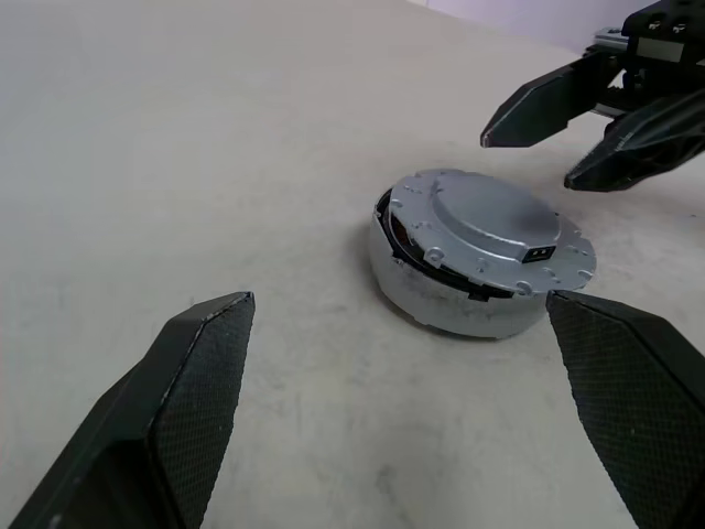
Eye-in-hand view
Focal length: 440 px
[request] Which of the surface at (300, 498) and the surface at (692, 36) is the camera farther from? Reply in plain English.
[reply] When the surface at (300, 498) and the surface at (692, 36) are compared by camera distance, the farther is the surface at (692, 36).
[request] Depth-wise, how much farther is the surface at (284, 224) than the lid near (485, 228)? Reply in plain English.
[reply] Compared with the lid near (485, 228), the surface at (284, 224) is farther from the lens by 5.7 cm.
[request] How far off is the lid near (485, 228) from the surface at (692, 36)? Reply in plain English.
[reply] The estimated distance from the lid near (485, 228) to the surface at (692, 36) is 10.3 cm.
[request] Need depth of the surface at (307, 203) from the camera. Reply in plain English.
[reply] As far as I can tell, the surface at (307, 203) is 25.5 cm from the camera.
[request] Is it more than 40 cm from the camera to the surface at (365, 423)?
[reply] No.
